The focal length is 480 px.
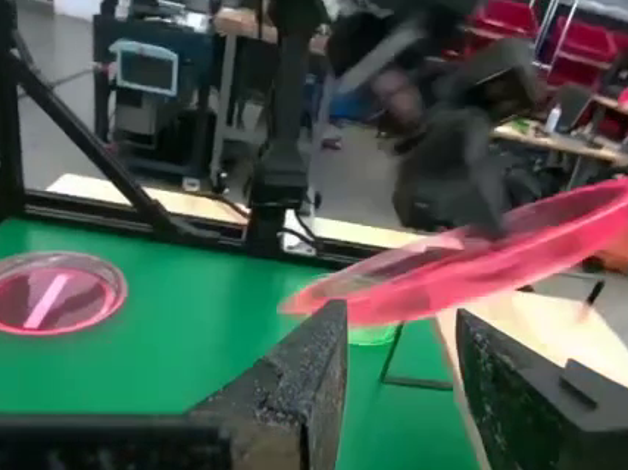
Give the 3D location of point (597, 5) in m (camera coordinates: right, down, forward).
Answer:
(2.612, -2.121, 4.161)

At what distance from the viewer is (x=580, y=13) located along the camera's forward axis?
4.08 m

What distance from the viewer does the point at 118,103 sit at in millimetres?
2646

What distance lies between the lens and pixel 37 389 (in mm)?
448

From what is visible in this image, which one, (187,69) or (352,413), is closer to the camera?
(352,413)

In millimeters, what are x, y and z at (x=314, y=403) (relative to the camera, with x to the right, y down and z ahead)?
(0, 23, 66)

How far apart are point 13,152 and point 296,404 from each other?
2.374 feet

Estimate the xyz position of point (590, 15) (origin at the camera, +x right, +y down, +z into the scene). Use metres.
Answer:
(2.494, -1.986, 4.086)

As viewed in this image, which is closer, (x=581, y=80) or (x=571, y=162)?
(x=571, y=162)

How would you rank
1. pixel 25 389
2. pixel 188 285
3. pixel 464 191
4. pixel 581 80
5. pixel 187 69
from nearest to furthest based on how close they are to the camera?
pixel 464 191, pixel 25 389, pixel 188 285, pixel 187 69, pixel 581 80

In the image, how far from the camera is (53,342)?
50.1 centimetres

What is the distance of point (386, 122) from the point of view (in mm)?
309

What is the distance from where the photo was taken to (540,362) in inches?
2.84

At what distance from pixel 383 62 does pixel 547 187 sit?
378.5cm

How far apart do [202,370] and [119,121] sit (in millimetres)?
2501

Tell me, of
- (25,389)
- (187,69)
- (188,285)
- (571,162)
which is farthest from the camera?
(571,162)

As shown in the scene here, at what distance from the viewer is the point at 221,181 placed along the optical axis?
2.92m

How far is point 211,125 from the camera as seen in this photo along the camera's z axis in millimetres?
2957

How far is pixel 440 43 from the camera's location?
352 millimetres

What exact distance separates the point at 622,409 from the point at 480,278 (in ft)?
0.62

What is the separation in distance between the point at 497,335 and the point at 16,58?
2.232ft

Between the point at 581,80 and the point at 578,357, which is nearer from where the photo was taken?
the point at 578,357

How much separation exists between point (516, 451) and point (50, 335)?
0.54m
